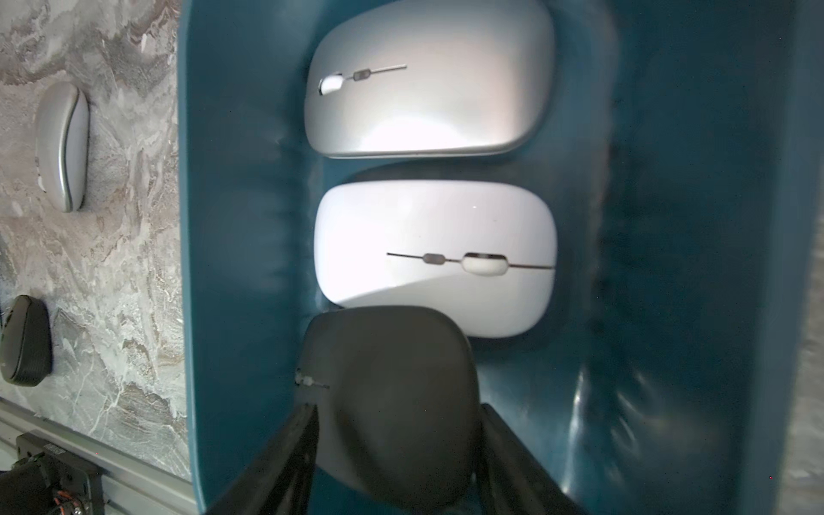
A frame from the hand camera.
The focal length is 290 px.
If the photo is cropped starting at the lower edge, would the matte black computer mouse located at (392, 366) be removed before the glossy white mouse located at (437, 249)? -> yes
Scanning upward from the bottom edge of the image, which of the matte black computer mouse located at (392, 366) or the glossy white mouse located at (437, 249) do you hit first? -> the matte black computer mouse
